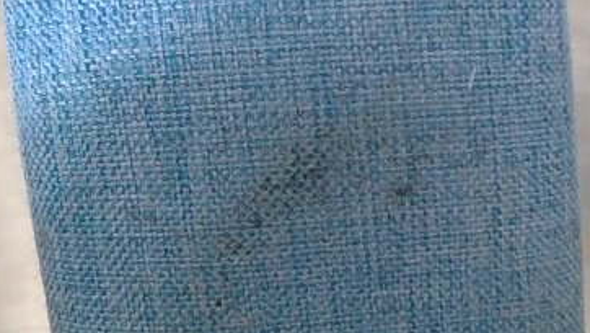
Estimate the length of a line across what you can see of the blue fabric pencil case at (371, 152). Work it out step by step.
Real size ≈ 5.6 cm
Opposite edges: (27, 168), (574, 143)
Size in the image = √((574 − 27)² + (168 − 143)²) = 548 px
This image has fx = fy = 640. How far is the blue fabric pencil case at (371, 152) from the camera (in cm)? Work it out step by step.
Distance from the camera = focal length × real size ÷ size in the image = 640 × 5.6 ÷ 548 = 6.5 cm
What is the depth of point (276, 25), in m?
0.060
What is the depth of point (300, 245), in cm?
6.2
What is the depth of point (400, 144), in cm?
6.1
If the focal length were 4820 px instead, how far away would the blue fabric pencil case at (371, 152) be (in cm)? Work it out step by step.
Distance from the camera = focal length × real size ÷ size in the image = 4820 × 5.6 ÷ 548 = 49.3 cm
